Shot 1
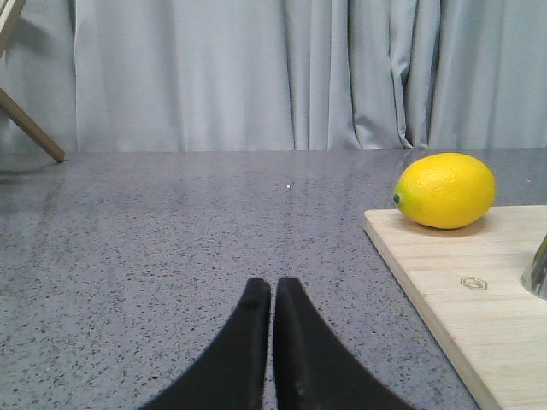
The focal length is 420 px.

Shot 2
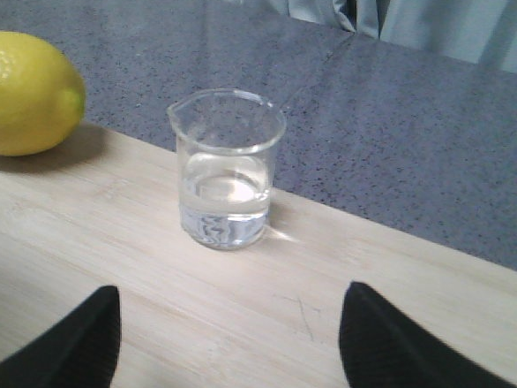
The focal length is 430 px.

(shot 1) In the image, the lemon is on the right.
